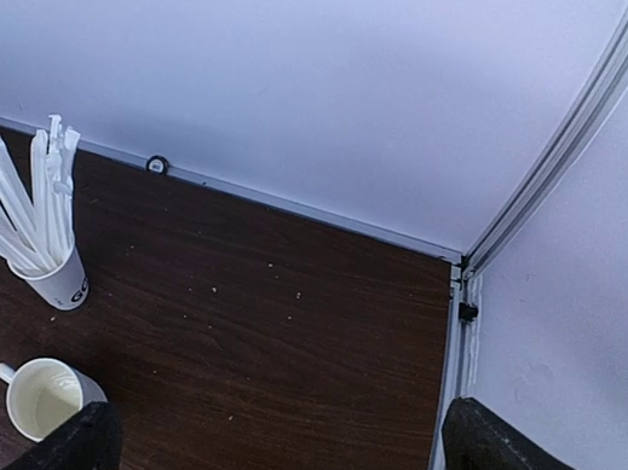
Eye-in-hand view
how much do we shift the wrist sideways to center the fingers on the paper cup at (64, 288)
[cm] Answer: 25.6 cm to the left
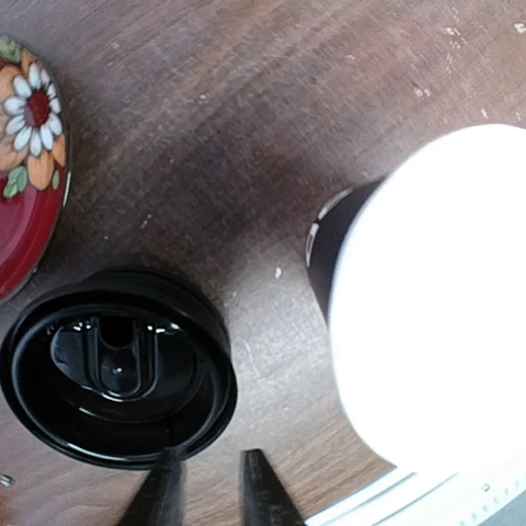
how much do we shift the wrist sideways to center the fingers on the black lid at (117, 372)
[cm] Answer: 3.8 cm to the left
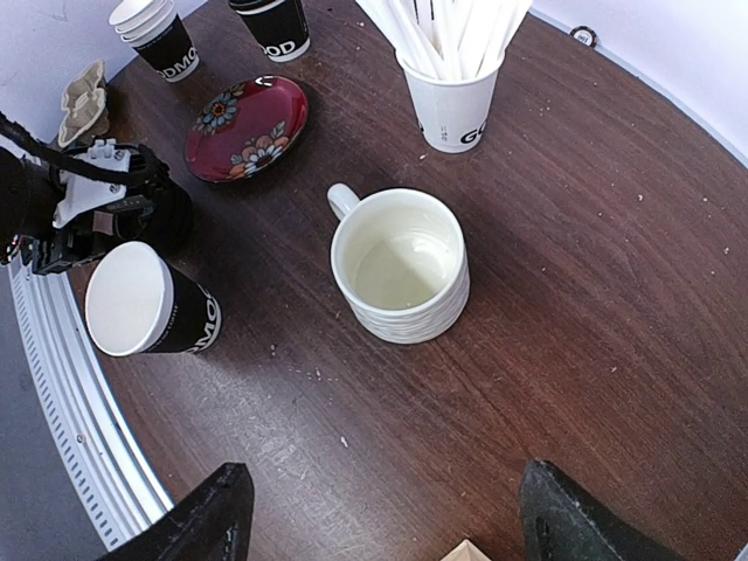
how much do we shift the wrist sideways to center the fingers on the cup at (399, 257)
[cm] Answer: 1.3 cm to the right
